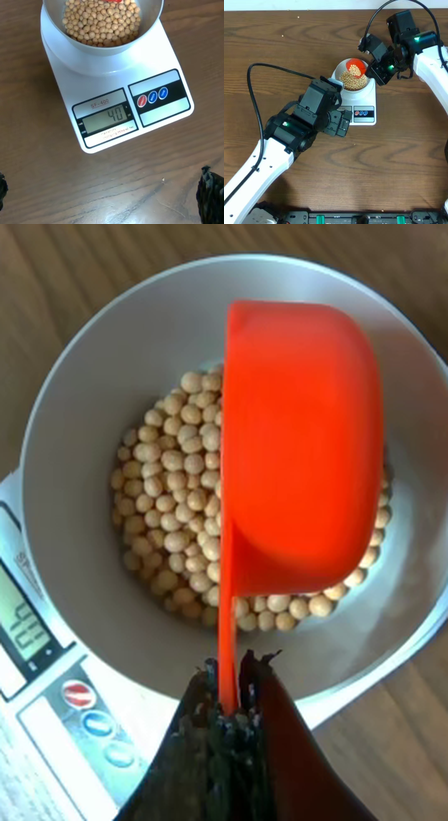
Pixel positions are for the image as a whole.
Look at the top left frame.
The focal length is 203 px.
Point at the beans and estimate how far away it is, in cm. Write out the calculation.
Pixel: (101, 22)
Opposite edges: (63, 23), (140, 23)
Apparent size = 140 - 63 = 77 px
Actual size ≈ 8.6 cm
Distance = focal length · actual size / apparent size = 203 · 8.6 / 77 = 22.7 cm
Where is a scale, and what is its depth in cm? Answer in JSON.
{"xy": [163, 102], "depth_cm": 25.7}
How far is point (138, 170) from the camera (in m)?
0.260
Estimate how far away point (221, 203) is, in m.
0.078
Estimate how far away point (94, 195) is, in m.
0.251
